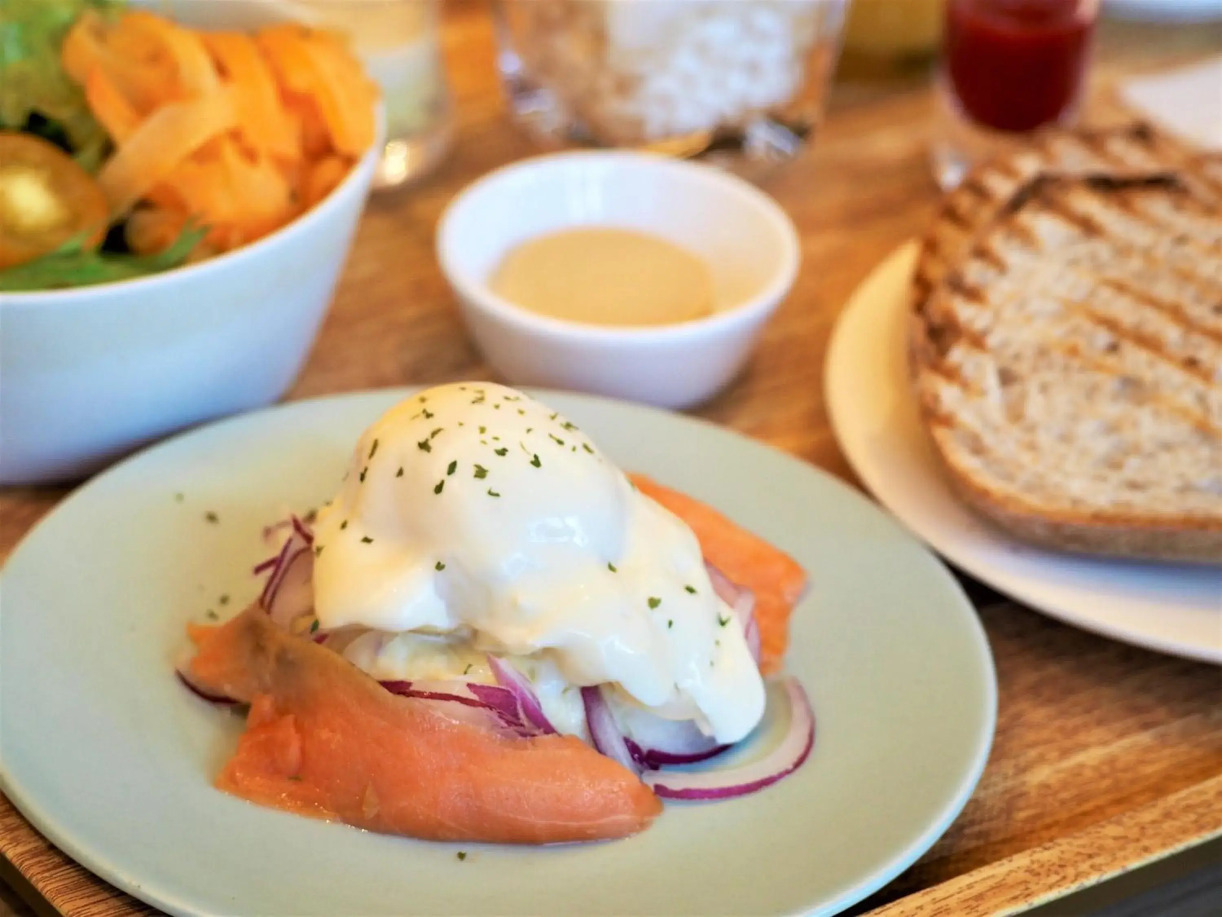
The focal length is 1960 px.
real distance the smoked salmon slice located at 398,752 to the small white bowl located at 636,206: 21.6 centimeters
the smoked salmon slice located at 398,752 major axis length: 9.0 centimeters
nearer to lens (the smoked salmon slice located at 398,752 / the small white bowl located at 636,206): the smoked salmon slice
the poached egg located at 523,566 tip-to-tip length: 8.9 centimeters
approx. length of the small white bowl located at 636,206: 9.2 centimeters
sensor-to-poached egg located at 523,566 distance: 37.0 centimeters
